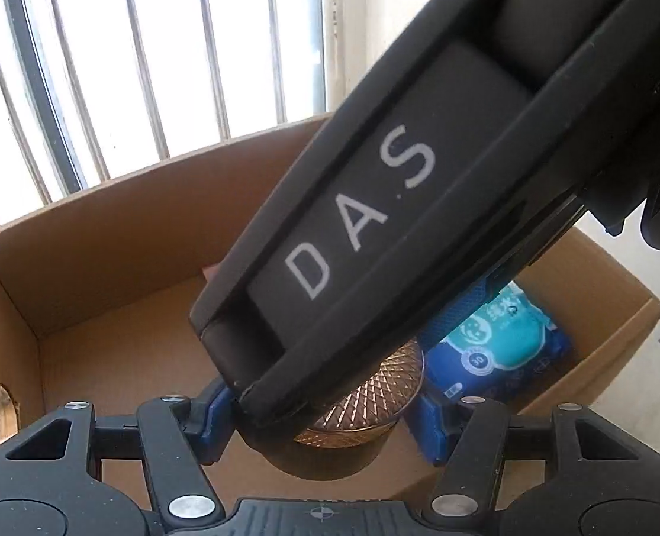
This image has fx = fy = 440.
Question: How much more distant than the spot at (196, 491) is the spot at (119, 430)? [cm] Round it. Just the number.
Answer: 2

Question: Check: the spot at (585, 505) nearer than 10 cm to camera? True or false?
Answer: True

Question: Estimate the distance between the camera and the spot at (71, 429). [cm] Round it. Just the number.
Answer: 8

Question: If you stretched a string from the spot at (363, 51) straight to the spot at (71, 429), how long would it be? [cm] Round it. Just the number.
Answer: 69

